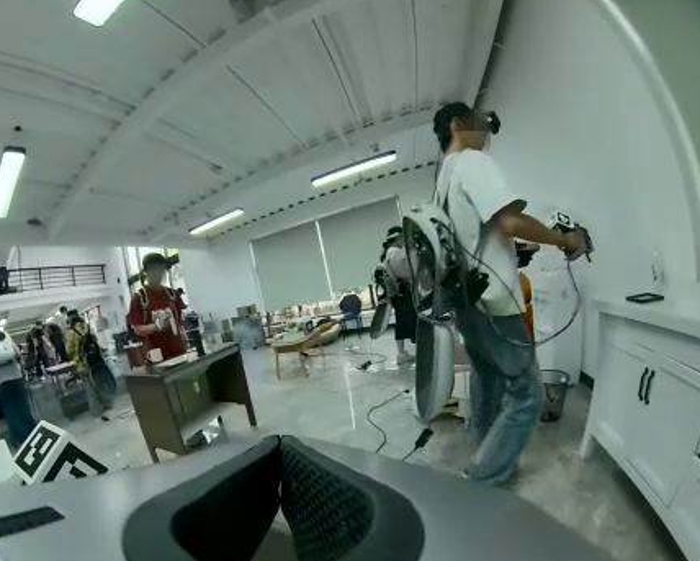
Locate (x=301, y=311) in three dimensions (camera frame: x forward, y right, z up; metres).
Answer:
(4.593, -0.898, -0.580)

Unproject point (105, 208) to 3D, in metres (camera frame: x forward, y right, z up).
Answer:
(2.352, -3.225, 1.165)

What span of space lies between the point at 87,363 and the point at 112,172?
2286mm

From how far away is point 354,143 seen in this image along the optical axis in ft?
9.575

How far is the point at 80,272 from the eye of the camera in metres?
3.357

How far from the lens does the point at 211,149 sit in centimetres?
238.0

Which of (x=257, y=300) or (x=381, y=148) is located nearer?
(x=381, y=148)

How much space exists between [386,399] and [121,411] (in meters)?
3.075

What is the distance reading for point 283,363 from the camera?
335.7cm

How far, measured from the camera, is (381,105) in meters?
2.560

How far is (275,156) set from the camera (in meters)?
2.992

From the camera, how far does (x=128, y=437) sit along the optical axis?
1367mm

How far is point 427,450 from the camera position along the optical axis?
124.6 cm

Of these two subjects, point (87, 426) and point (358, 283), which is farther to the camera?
point (358, 283)

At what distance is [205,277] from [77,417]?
11.493ft

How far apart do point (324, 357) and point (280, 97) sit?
3138 millimetres

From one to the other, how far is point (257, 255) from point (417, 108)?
3547mm

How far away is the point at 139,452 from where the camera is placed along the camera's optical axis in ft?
3.888

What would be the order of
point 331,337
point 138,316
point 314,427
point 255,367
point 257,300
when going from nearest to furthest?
point 138,316 < point 314,427 < point 255,367 < point 331,337 < point 257,300

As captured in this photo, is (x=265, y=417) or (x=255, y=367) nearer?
(x=265, y=417)

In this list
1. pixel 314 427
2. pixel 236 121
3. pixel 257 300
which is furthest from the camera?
pixel 257 300

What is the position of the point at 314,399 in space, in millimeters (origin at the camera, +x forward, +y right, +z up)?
(2106, -291, -1100)

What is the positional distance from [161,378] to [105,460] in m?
1.217
